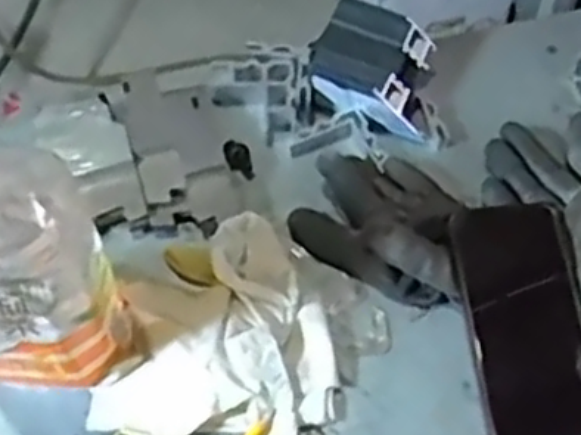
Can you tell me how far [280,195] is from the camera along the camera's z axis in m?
0.67

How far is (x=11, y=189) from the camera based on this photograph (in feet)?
1.55

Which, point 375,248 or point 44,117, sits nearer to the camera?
point 375,248

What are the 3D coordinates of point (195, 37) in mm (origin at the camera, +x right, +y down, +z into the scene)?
(-207, -398, 2086)

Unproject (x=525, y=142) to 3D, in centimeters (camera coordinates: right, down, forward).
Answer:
(17.2, -5.5, 66.7)

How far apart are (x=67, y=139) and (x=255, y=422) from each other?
0.24m

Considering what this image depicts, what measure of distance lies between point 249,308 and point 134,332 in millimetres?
73

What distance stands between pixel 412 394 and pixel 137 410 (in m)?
0.17

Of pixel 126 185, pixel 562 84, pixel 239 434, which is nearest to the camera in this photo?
pixel 239 434

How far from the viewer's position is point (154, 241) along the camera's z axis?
649 millimetres

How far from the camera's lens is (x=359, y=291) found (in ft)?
2.07

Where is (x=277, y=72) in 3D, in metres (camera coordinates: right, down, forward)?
(-0.008, -0.109, 0.704)

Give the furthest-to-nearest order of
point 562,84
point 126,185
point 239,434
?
point 562,84 → point 126,185 → point 239,434

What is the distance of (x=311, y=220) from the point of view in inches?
25.44

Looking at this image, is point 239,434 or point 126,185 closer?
point 239,434

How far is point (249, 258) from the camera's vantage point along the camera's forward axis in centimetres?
62.0

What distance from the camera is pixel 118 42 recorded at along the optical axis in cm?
203.0

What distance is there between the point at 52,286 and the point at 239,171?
22.3 cm

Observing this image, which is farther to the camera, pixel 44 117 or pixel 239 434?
pixel 44 117

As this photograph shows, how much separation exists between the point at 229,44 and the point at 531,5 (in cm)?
66.7

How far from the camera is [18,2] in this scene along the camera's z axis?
75.41 inches

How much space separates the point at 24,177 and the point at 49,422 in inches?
7.05

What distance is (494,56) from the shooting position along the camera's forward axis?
728 mm
